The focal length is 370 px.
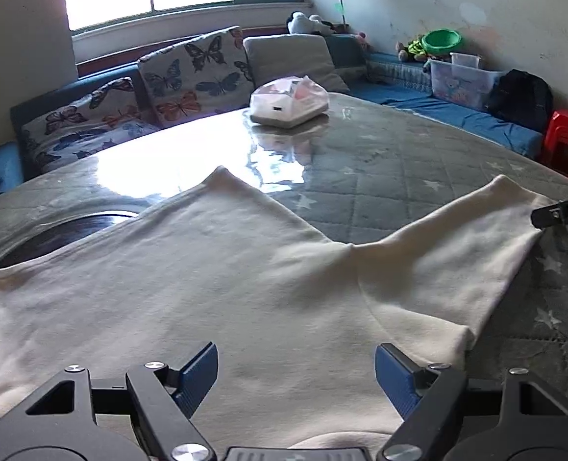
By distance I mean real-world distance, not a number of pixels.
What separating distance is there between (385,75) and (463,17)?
2.299ft

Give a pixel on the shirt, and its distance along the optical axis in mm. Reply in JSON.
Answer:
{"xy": [196, 289], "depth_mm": 250}

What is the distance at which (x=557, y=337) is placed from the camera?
18.6 cm

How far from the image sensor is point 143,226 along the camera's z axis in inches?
13.08

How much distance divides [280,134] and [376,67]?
2.171 m

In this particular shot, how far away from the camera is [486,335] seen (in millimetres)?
198

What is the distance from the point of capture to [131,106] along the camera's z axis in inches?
64.62

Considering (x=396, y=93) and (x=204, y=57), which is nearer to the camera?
(x=204, y=57)

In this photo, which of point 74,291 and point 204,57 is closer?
point 74,291

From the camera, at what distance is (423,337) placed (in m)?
0.188

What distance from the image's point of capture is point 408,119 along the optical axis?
58.2 cm

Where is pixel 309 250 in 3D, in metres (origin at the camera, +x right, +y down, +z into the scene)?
(0.019, 0.014, 0.269)

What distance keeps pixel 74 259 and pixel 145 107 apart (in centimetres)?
164.2

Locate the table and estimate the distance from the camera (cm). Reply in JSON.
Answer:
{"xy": [393, 161], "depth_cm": 42.8}

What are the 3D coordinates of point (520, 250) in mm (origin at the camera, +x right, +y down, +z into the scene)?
(191, 12, 250)

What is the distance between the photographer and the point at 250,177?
1.336ft

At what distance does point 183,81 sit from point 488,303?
185.7cm

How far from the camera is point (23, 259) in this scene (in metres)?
0.312

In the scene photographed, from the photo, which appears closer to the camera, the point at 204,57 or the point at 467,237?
the point at 467,237
